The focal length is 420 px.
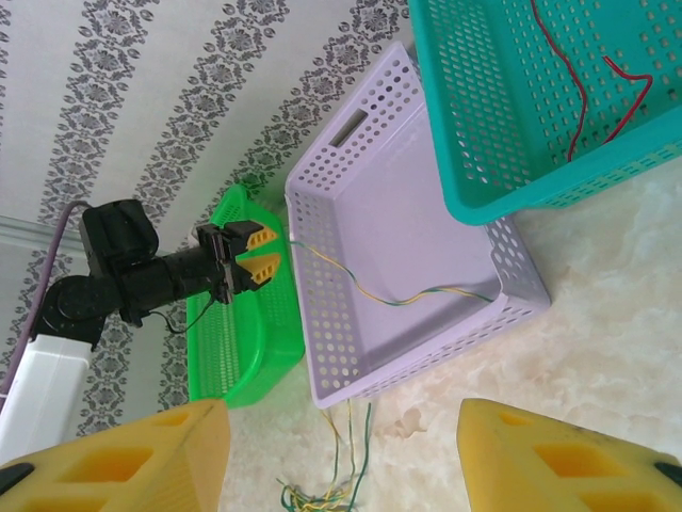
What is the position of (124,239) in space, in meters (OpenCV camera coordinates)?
(-0.233, -0.023, 0.446)

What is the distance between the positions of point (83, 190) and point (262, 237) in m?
0.43

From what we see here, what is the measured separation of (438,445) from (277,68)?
0.52 meters

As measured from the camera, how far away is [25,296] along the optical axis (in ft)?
2.56

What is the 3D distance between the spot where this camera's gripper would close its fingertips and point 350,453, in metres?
0.46

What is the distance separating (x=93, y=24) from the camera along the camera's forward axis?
0.51 meters

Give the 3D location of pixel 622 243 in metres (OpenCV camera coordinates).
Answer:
(0.213, -0.013, 0.314)

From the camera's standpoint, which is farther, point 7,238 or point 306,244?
point 7,238

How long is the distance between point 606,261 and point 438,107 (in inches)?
7.16

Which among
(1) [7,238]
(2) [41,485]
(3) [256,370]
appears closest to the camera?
(2) [41,485]

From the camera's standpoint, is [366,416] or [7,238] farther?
[7,238]

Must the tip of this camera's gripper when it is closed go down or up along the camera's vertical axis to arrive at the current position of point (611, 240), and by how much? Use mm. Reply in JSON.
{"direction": "up", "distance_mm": 51}

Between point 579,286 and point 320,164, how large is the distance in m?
0.38

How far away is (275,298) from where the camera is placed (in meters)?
0.62

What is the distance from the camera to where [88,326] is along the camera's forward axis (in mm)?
408

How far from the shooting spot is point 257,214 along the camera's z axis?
2.328 feet

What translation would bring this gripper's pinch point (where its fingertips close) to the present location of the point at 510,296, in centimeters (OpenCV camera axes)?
(11.9, -1.0, 20.2)

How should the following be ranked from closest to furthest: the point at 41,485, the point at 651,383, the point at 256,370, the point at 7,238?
the point at 41,485 → the point at 651,383 → the point at 256,370 → the point at 7,238

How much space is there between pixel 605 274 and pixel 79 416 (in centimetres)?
84.7

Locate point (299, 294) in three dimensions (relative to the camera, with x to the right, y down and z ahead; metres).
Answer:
(-0.051, 0.042, 0.518)

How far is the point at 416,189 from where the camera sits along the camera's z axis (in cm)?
50.8

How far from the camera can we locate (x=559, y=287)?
0.35m

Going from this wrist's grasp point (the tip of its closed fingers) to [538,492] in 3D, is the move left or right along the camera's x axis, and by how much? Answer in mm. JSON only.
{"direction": "right", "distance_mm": 27}

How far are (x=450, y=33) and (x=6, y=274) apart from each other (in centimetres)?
85.9

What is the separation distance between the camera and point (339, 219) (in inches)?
24.68

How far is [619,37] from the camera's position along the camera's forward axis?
345 millimetres

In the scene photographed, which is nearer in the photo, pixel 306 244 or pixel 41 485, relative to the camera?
pixel 41 485
